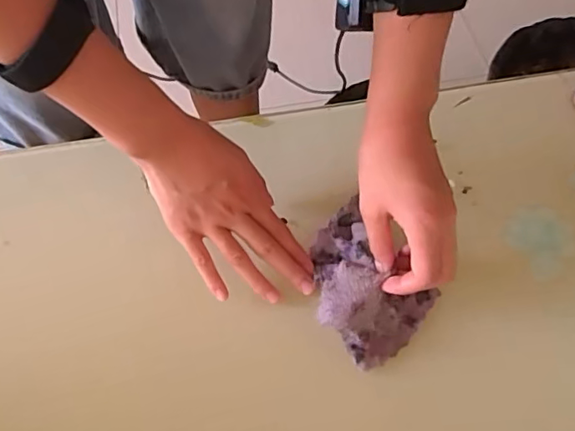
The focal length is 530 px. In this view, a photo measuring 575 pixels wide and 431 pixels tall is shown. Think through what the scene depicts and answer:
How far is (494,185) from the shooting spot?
659mm

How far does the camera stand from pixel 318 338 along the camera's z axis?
2.186ft

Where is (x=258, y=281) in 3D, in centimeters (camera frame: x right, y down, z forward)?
(-2.3, 5.3, 42.6)

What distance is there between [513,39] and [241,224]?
0.627m

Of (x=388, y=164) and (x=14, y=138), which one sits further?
(x=14, y=138)

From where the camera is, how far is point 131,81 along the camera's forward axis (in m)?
0.347

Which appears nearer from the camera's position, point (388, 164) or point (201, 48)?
point (388, 164)

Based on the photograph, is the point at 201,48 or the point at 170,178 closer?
the point at 170,178

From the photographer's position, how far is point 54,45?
305 millimetres

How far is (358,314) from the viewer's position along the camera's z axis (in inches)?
15.67

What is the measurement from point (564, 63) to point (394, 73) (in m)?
0.679

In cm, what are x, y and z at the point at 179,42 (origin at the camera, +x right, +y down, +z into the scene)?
(-13.2, -21.2, 65.3)

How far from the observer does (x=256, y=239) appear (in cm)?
42.0

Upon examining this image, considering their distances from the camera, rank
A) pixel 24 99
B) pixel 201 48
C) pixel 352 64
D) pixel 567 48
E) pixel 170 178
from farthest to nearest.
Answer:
pixel 567 48 → pixel 352 64 → pixel 201 48 → pixel 24 99 → pixel 170 178

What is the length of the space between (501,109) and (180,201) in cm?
43.1

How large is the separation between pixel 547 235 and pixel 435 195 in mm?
172

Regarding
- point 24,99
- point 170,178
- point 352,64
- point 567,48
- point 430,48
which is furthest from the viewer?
point 567,48

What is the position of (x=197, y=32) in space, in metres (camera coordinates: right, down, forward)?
(-0.104, -0.212, 0.619)

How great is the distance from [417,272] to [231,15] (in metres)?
0.367

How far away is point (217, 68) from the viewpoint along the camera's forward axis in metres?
0.645

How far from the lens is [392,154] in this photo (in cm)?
35.9

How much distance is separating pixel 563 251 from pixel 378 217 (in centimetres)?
19.7

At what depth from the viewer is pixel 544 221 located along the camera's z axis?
0.469 meters
